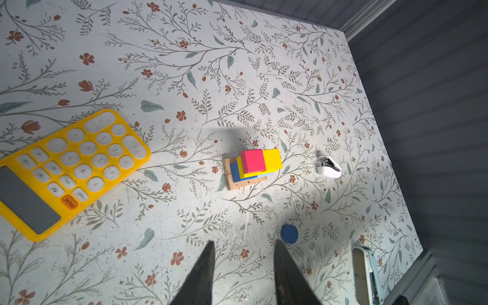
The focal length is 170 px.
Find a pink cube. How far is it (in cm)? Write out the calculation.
Location: (251, 157)
Opposite edges: (241, 162), (264, 159)
Apparent span = sqrt((264 - 241)^2 + (162 - 159)^2) = 23 px
Real span ≈ 3.3 cm
Depth = focal length * real span / apparent span = 170 * 3.3 / 23 = 24.4 cm
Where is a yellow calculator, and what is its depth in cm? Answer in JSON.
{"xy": [55, 177], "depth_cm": 19.1}
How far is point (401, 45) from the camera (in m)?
0.518
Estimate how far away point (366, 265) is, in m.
0.360
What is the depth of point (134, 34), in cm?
28.1
